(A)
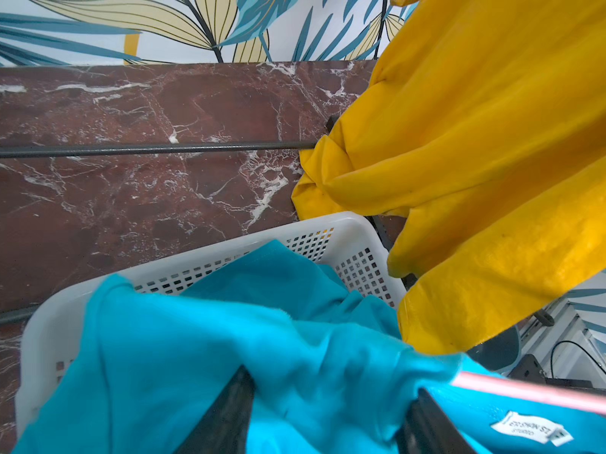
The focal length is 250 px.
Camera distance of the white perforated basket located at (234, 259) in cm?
28.8 centimeters
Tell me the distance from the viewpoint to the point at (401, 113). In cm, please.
28.5 centimeters
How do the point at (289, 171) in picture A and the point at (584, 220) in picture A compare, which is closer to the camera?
the point at (584, 220) in picture A
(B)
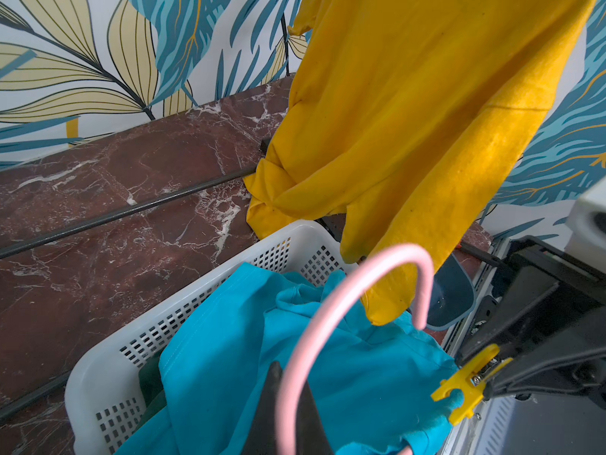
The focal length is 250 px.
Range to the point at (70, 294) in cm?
33.8 centimeters
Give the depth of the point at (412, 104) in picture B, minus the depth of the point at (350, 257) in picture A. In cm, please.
-16.3 centimeters
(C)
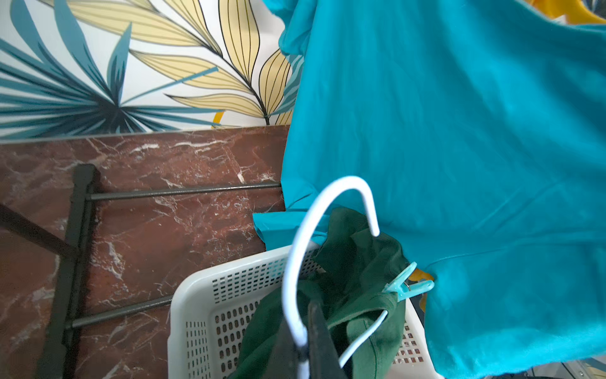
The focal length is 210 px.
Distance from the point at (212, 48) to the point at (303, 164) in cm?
29.8 centimeters
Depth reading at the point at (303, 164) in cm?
44.7 centimeters
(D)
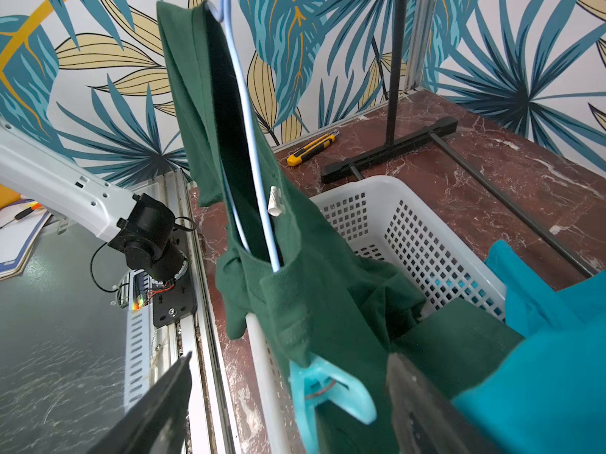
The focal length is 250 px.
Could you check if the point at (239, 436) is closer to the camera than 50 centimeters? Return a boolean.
true
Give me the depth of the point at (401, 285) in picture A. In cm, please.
31.8 centimeters
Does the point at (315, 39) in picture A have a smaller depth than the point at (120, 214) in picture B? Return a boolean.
false
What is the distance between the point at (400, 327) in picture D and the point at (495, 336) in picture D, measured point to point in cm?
8.8 centimeters
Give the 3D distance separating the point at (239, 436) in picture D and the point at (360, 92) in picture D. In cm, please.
80.2 centimeters
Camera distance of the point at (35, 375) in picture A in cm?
20.3 centimeters
